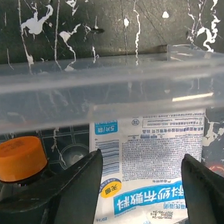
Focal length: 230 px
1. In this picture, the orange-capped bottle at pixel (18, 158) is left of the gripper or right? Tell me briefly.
To line up with the orange-capped bottle at pixel (18, 158), the gripper must shift left.
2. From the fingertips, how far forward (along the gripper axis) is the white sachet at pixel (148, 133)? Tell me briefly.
The axial distance from the jaws to the white sachet at pixel (148, 133) is 2 centimetres.
